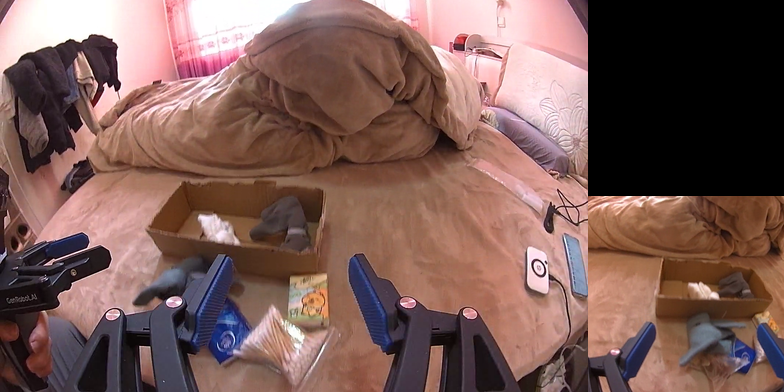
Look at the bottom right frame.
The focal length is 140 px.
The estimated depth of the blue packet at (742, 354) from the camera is 220 millimeters.
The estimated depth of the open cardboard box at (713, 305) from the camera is 247 millimeters.
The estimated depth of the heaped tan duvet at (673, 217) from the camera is 369 millimeters.
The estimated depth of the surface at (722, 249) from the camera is 479 millimeters.
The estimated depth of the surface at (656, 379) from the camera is 191 millimeters.
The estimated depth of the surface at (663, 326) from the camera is 258 millimeters.
